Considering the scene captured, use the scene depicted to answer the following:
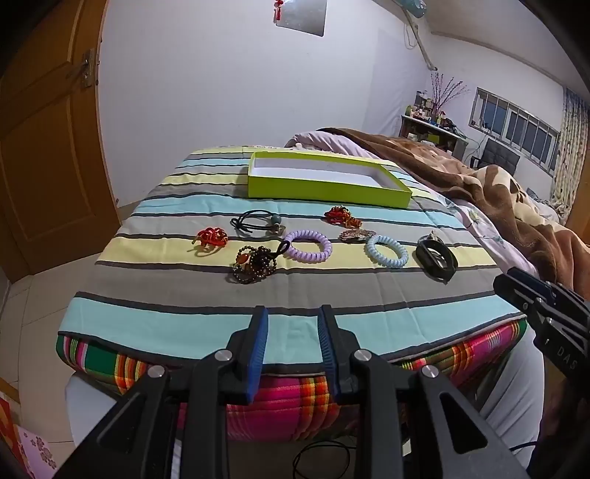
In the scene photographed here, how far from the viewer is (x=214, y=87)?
100.9cm

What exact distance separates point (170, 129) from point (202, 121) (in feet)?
0.642

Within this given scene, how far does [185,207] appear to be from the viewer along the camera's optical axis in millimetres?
294

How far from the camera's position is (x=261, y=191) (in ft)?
1.069

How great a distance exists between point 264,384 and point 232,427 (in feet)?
0.162

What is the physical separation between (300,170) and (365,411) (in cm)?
44.9

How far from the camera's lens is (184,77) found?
0.873 metres

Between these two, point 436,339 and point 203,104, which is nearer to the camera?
point 436,339

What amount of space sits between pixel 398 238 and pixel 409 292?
0.101 metres

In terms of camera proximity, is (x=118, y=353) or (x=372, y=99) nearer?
(x=118, y=353)

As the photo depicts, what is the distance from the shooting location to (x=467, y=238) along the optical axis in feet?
1.045

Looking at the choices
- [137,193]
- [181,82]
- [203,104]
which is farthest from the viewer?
[137,193]

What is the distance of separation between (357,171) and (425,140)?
2406mm

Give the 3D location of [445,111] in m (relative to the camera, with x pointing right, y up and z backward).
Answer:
(1.827, 1.681, -1.827)

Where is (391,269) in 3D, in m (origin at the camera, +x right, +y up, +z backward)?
(0.112, -0.018, -0.236)

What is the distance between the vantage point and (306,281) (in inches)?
8.35

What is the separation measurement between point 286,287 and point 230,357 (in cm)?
12.9

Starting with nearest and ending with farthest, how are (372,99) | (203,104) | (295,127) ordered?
(203,104), (295,127), (372,99)

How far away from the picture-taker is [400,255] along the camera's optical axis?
0.834 ft

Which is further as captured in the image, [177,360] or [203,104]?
[203,104]

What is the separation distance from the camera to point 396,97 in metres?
1.769

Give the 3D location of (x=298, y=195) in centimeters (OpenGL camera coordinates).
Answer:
(1.1, 8.8, -33.4)

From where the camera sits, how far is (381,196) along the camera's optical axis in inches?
13.63
